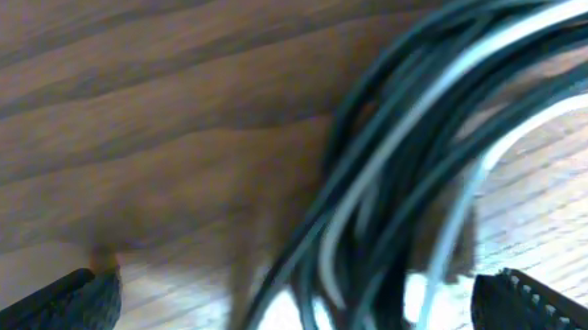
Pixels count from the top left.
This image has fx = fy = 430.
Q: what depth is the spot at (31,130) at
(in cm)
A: 8.8
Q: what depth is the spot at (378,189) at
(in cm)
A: 9.0
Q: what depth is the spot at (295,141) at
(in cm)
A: 9.3
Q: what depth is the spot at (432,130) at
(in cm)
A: 8.6
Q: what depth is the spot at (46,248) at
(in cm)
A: 9.5
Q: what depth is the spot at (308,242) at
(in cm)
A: 9.6
